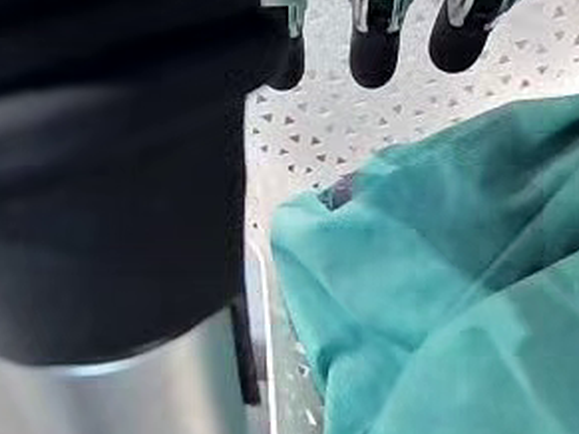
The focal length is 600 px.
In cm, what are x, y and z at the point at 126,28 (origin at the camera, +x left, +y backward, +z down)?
(1.2, -4.5, -1.4)

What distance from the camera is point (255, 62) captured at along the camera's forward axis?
54 millimetres

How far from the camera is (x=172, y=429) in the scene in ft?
0.21

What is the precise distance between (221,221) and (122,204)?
0.01 meters

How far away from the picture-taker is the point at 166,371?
0.06 metres

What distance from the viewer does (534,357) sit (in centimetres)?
12.4

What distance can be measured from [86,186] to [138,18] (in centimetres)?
1.4

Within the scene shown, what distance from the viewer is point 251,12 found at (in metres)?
0.05

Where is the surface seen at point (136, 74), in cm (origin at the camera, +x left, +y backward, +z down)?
(1.2, -4.5, -1.1)

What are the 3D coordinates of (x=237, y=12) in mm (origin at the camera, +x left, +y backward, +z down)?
(4, -52, -18)

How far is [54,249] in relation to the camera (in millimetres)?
52

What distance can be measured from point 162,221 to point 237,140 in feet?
0.04

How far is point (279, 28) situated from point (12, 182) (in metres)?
0.03

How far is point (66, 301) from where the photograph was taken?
0.181ft

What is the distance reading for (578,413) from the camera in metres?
0.12

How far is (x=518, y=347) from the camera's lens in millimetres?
125
